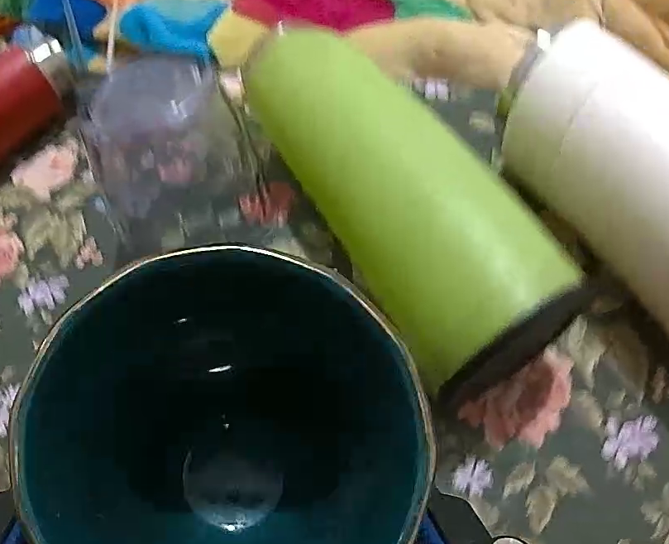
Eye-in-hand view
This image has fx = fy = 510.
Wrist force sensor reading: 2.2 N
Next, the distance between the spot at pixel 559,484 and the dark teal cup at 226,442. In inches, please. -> About 5.1 in
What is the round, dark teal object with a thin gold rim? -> A cup or bowl
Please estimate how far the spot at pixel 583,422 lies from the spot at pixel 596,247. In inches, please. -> About 2.8 in
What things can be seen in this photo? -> Cup, bottles, clear container, colourful fabric, floral cloth
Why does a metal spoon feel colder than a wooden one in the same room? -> Metal conducts heat away from your hand faster than wood does.
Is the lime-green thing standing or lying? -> Lying
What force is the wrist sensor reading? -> The wrist sensor is reading 2.2 N.
